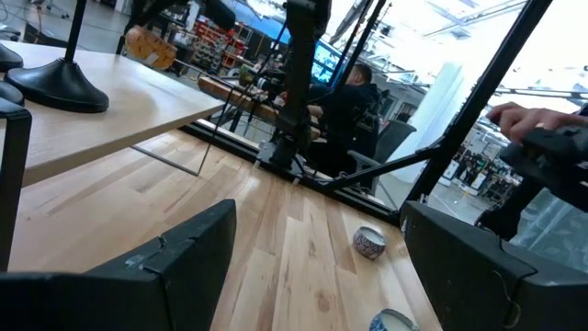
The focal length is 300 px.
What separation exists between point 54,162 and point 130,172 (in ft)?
1.076

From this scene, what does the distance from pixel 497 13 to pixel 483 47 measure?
0.439m

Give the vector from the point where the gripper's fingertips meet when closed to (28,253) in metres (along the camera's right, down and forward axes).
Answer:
(-0.259, 0.060, 0.164)

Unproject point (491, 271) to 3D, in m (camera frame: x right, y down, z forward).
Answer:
(0.043, 0.023, 0.065)

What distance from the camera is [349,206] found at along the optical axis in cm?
80.0

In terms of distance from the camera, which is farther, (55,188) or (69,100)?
(55,188)

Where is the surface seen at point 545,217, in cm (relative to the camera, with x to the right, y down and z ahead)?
(183.0, 36.0, 216.0)

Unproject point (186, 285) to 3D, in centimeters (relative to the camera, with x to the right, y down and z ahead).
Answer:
(-2.4, 2.6, 6.6)

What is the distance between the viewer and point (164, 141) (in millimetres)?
650

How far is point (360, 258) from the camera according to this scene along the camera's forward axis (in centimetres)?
55.0

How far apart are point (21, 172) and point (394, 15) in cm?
496.6

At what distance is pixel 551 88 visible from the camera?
3796 millimetres

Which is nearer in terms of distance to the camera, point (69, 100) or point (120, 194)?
point (69, 100)

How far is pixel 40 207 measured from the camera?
0.330 m

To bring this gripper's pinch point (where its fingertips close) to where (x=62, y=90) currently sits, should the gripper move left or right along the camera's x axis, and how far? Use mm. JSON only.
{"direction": "left", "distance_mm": 193}

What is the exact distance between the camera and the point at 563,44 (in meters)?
3.545

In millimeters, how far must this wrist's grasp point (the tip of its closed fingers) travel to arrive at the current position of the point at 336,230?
531

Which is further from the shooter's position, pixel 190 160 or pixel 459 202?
pixel 459 202

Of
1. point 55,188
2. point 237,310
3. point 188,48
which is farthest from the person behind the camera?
point 188,48

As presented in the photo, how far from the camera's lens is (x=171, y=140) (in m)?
0.674

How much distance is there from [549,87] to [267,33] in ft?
12.165

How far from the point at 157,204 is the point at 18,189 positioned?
0.294m

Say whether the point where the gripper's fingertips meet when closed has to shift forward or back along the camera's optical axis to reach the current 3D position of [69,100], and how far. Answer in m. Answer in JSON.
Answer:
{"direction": "forward", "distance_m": 0.121}

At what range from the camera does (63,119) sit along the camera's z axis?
21.6cm

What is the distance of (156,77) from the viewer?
1.540 feet

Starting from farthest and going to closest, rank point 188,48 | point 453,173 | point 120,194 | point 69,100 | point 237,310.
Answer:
point 453,173, point 188,48, point 120,194, point 237,310, point 69,100

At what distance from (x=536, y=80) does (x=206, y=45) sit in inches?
170.09
